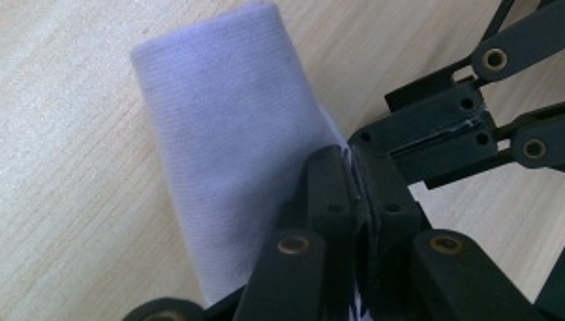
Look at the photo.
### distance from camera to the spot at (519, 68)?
3.5 inches

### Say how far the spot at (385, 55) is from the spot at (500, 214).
3.0 inches

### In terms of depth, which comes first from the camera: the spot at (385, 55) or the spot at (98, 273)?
The spot at (98, 273)

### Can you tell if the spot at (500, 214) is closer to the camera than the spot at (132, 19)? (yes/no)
No

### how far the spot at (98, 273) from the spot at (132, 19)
2.6 inches

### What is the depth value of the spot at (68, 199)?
4.2 inches

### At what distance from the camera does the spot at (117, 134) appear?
4.3 inches

